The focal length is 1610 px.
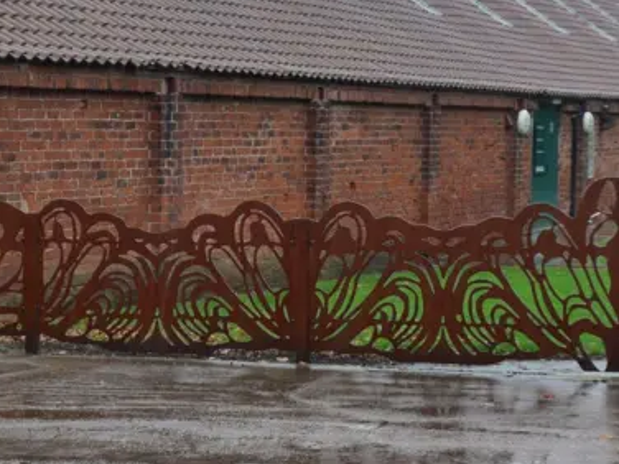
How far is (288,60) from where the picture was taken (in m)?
20.6

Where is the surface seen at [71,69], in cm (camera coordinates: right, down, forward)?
(-247, -169, 1667)

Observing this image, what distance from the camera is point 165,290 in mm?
12636

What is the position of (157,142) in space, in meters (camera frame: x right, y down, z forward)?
(-1.73, -1.02, 18.18)

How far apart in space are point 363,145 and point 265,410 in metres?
12.6

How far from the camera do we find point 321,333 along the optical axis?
12.3 m

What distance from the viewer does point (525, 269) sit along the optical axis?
39.0ft

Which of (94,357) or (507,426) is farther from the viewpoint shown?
(94,357)

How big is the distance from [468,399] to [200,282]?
2.69 m

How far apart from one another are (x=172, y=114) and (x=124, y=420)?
8.77 meters

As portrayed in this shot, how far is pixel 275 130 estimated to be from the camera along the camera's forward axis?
67.2 feet

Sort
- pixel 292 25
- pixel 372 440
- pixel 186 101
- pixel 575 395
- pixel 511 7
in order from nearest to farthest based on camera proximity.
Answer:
pixel 372 440 → pixel 575 395 → pixel 186 101 → pixel 292 25 → pixel 511 7

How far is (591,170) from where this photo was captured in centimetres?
3107

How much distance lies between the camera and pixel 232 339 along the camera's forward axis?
12870 millimetres

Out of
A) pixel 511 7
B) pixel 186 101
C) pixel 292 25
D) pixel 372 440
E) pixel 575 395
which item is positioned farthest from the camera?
pixel 511 7

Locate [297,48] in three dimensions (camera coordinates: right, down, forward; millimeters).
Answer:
(-165, -2448, 21391)

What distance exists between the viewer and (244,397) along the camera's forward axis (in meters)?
10.7

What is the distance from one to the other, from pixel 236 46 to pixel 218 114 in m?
1.13

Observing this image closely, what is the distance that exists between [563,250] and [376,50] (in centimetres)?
1243

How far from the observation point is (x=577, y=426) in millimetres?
9538

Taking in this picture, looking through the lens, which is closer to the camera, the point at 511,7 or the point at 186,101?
the point at 186,101

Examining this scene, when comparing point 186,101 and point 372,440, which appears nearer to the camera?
point 372,440

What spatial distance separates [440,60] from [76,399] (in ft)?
51.8
